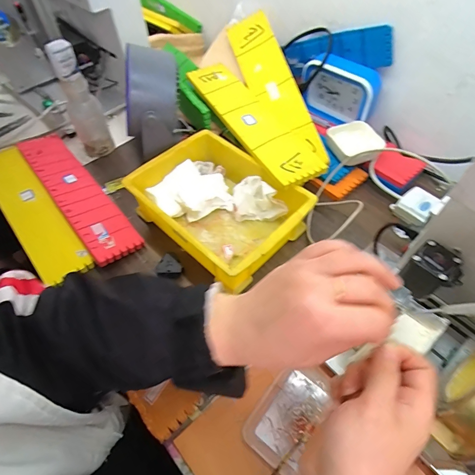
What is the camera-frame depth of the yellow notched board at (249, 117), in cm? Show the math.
Edge pixels: (204, 67), (318, 176)
True size across the view ≈ 27.5 cm
Apparent size = √((318 − 204)² + (176 − 67)²) = 158 px
Focal length ≈ 320 px
Depth = focal length × true size ÷ apparent size = 320 × 27.5 ÷ 158 = 55.7 cm
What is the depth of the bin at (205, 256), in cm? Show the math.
Edge pixels: (163, 152), (279, 249)
True size across the view ≈ 23.7 cm
Apparent size = √((279 − 163)² + (249 − 152)²) = 151 px
Depth = focal length × true size ÷ apparent size = 320 × 23.7 ÷ 151 = 50.2 cm
